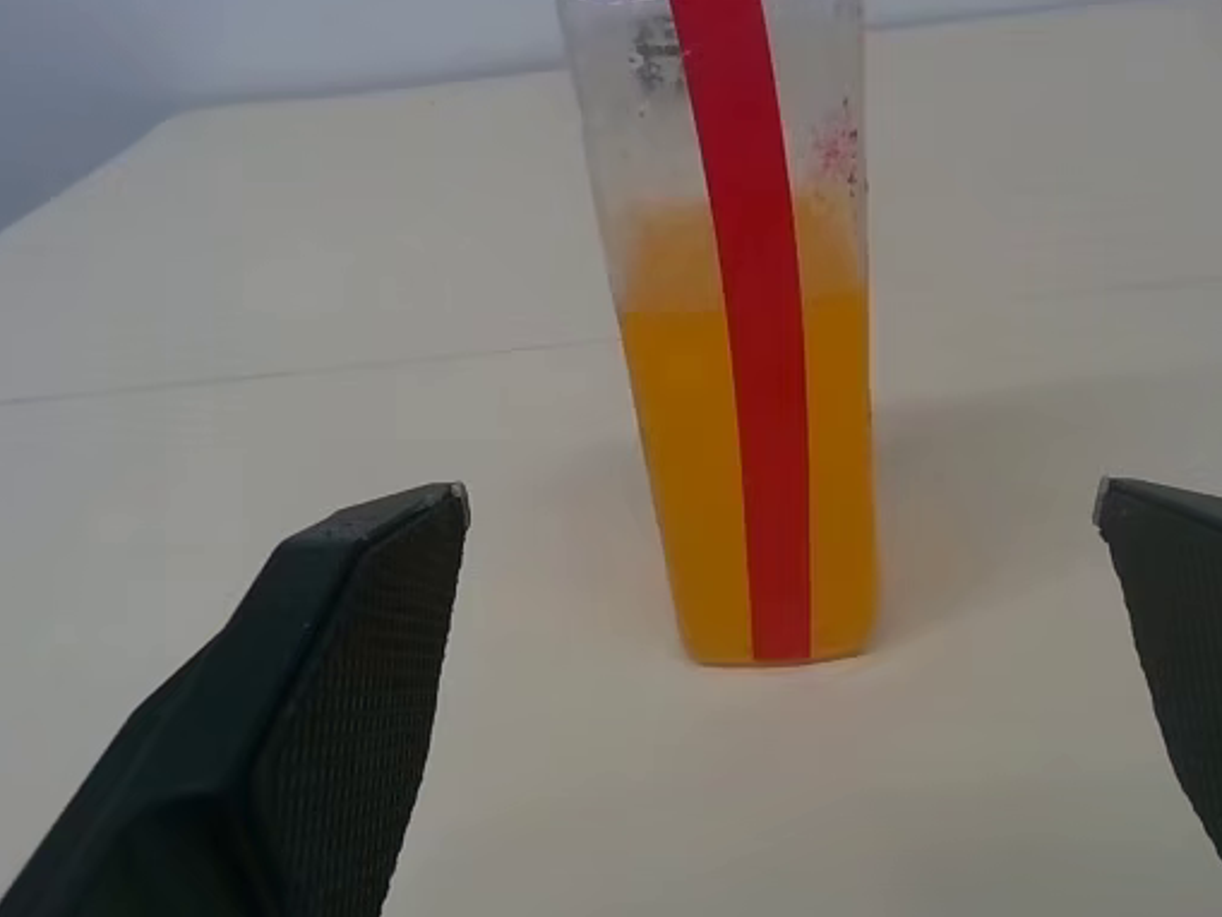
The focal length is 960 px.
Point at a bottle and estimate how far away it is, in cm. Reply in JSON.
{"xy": [711, 6], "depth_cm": 13.6}
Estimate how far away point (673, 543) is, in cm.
18.1
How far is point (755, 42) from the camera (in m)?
0.138
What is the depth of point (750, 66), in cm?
14.0
